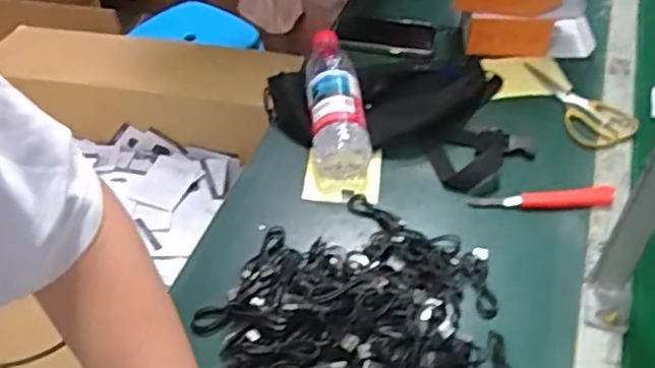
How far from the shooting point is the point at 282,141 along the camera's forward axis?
2.696ft

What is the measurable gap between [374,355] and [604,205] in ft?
1.134

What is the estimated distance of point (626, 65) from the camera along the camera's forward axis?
0.937 metres

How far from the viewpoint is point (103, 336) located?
347 millimetres

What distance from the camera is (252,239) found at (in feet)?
2.319

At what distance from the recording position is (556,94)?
2.920ft

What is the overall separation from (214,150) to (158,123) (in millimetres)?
95

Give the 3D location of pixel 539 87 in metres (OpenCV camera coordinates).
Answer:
(0.290, -0.131, 0.898)

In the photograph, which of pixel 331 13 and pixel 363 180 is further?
pixel 331 13

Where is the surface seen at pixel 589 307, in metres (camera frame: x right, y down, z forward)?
(0.257, 0.121, 0.645)

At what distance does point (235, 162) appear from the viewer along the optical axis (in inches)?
40.21

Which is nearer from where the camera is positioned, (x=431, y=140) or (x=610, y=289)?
(x=610, y=289)

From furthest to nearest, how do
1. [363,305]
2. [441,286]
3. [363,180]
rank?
[363,180]
[441,286]
[363,305]

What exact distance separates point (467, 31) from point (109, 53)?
557mm

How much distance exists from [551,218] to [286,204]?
29.8cm

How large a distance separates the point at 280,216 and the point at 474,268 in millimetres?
217

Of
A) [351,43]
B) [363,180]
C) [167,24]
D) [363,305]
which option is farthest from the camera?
[167,24]

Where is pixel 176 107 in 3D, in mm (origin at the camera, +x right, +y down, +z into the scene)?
(-225, -115, 979)

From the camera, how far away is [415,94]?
862 mm

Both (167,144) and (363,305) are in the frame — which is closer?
(363,305)

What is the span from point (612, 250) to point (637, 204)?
0.061 metres

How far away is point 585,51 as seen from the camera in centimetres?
94.3

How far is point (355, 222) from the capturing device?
28.47 inches
